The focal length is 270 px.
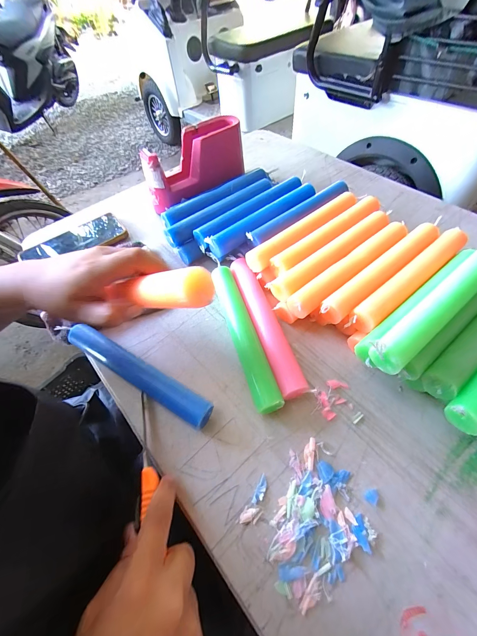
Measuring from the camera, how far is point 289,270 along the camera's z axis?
331 mm

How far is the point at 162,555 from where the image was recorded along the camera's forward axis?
188mm

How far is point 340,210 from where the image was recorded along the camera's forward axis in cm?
39.0

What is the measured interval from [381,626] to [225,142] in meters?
0.599

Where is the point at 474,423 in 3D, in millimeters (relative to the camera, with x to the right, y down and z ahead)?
(191, 85, 222)

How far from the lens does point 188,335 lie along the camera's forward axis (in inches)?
13.49

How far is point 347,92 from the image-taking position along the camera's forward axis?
1.071 m

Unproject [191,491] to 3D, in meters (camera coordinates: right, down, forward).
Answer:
(-0.043, 0.157, 0.249)

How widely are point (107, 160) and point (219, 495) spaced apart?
2557 mm

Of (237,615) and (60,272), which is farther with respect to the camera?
(237,615)

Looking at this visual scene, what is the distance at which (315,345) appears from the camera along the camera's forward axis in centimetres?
32.5

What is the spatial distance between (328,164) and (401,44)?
2.309 feet

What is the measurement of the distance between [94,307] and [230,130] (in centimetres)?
39.2

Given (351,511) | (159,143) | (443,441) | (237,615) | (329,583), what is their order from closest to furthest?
(329,583) < (351,511) < (443,441) < (237,615) < (159,143)

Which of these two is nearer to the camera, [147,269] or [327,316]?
[147,269]

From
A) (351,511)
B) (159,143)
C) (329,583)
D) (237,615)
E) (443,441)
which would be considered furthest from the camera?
(159,143)

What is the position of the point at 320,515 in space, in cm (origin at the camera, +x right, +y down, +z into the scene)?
(6.8, 16.5, 23.0)

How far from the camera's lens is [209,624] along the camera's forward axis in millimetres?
306

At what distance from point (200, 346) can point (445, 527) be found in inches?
10.86

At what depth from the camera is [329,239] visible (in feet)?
1.172

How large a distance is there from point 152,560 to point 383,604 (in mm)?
170

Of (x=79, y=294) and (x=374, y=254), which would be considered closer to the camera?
(x=79, y=294)

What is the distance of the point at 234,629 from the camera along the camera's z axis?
0.298m
